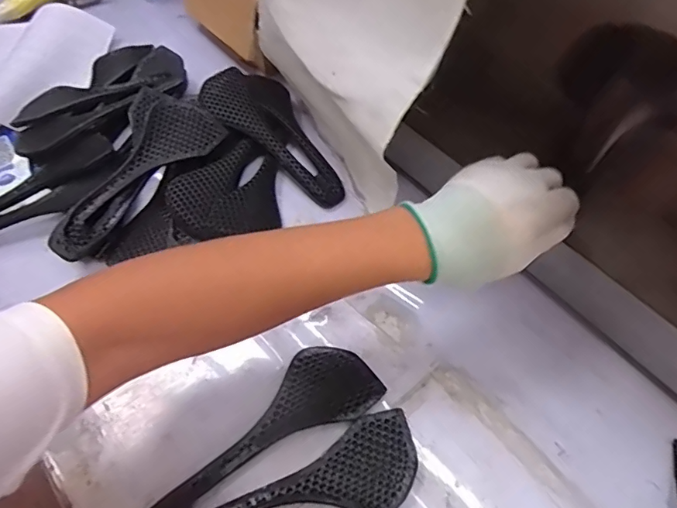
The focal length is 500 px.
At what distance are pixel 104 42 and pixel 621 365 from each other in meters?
0.786

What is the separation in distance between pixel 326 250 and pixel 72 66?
1.843ft

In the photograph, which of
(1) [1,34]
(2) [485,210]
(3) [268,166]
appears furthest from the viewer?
(1) [1,34]

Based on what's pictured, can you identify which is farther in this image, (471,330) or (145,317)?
(471,330)

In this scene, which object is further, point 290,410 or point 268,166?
point 268,166

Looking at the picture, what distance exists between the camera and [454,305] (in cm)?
51.6

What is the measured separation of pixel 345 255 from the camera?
0.362 metres

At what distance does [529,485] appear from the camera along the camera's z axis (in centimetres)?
42.7

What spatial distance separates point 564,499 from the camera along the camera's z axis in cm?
42.1

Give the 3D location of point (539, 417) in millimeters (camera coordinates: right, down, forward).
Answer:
(181, 148, 454)

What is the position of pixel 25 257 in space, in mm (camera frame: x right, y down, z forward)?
(-361, 4, 580)

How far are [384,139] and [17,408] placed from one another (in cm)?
31.8

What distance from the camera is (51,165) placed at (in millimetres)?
604

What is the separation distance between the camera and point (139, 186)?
574 mm

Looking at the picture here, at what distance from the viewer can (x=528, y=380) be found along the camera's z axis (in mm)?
471

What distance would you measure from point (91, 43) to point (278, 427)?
0.620 metres

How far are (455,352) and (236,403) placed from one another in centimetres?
21.5

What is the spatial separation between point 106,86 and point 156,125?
0.554 feet

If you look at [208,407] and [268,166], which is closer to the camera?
[208,407]

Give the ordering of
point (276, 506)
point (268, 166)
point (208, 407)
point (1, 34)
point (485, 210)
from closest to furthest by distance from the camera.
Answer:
1. point (485, 210)
2. point (276, 506)
3. point (208, 407)
4. point (268, 166)
5. point (1, 34)

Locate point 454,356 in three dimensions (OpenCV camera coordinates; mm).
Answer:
(112, 99, 489)

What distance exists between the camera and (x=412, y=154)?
544mm

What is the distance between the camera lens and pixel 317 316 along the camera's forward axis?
0.515 m
